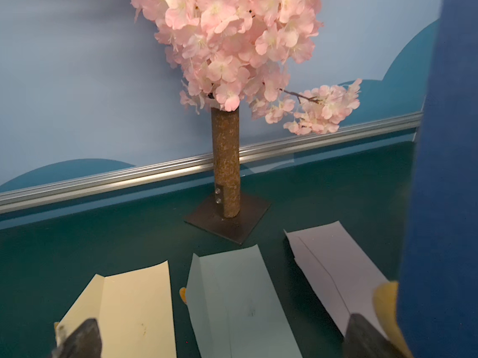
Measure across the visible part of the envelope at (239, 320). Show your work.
Physical size ≈ 13.0 cm
Endpoints: (195, 334), (281, 307)
Apparent size = √((281 - 195)² + (334 - 307)²) = 90 px
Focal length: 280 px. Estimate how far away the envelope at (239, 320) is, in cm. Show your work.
Distance = focal length · physical size / apparent size = 280 · 13.0 / 90 = 40.4 cm
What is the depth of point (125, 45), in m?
0.52
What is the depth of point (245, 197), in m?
0.62
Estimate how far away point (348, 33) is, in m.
0.62
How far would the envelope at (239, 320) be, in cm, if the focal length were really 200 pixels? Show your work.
Distance = focal length · physical size / apparent size = 200 · 13.0 / 90 = 28.9 cm
